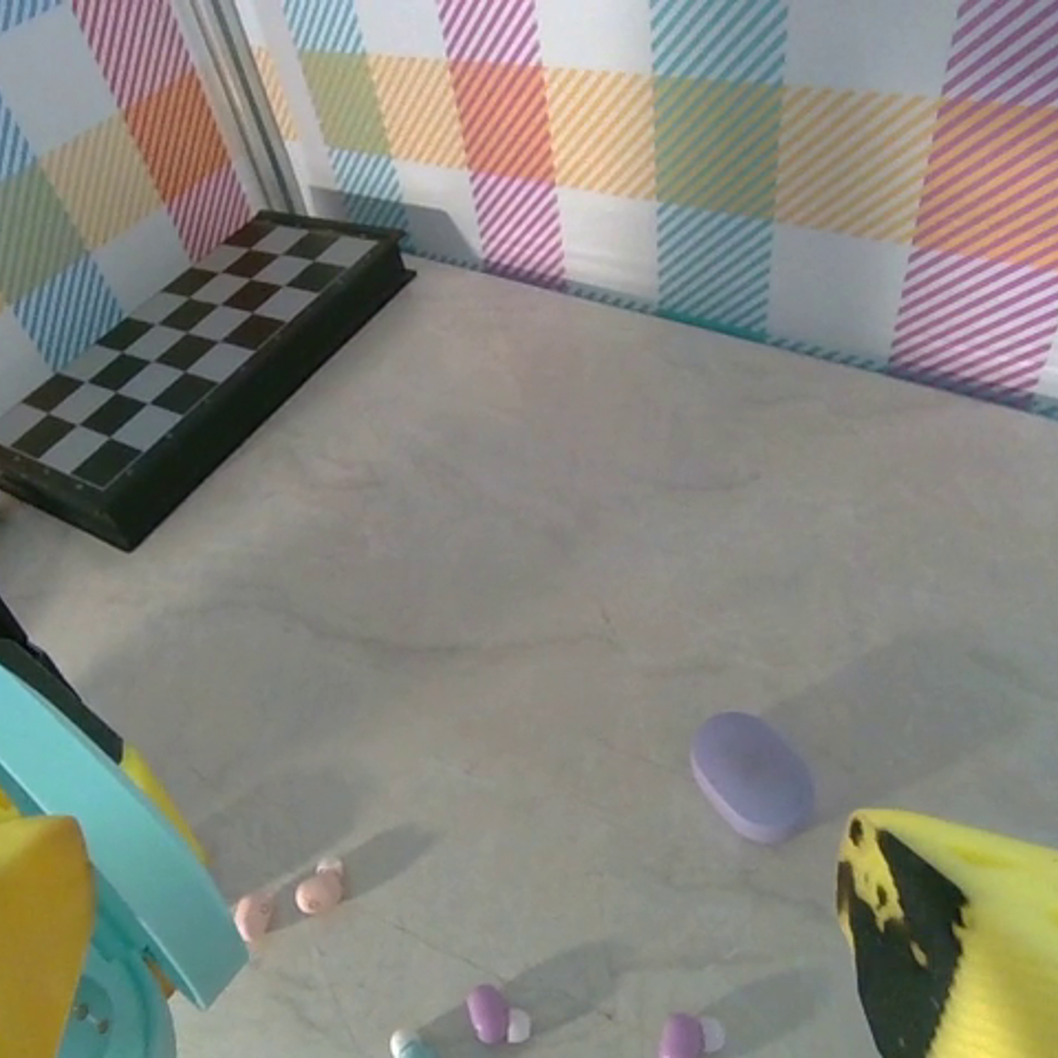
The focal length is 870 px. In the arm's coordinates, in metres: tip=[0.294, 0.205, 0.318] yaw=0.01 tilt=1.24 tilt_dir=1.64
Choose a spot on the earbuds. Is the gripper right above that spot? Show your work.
Earbuds: pixel (490, 1017)
Going straight down, the gripper lands: below the picture
Error right in the picture ≈ -0.041 m
Error up in the picture ≈ 0.064 m
Picture right, in the arm's axes = (cos(yaw), sin(yaw)) = (cos(0.01), sin(0.01)) = (1.000, 0.010)
Picture up, in the arm's axes = (-sin(yaw), cos(yaw)) = (-0.010, 1.000)
Move = error right * picture right + error up * picture up = -0.041 * (1.000, 0.010) + 0.064 * (-0.010, 1.000) = (-0.042, 0.064) m
Target = tip + move = (0.294, 0.205) + (-0.042, 0.064) = (0.252, 0.269) m
Distance to move = sqrt((-0.042)^2 + 0.064^2) = 0.077 m
Lined up (within 0.02 m)? 0.077 >= 0.02, so no
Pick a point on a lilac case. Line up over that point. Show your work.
Lilac case: pixel (752, 776)
Going straight down, the gripper lands: below the picture
Error right in the picture ≈ 0.080 m
Error up in the picture ≈ 0.149 m
Picture right, in the arm's axes = (cos(yaw), sin(yaw)) = (cos(0.01), sin(0.01)) = (1.000, 0.010)
Picture up, in the arm's axes = (-sin(yaw), cos(yaw)) = (-0.010, 1.000)
Move = error right * picture right + error up * picture up = 0.080 * (1.000, 0.010) + 0.149 * (-0.010, 1.000) = (0.079, 0.150) m
Target = tip + move = (0.294, 0.205) + (0.079, 0.150) = (0.373, 0.355) m
Distance to move = sqrt(0.079^2 + 0.150^2) = 0.170 m
Lined up already (within 0.02 m)? 0.170 >= 0.02, so no
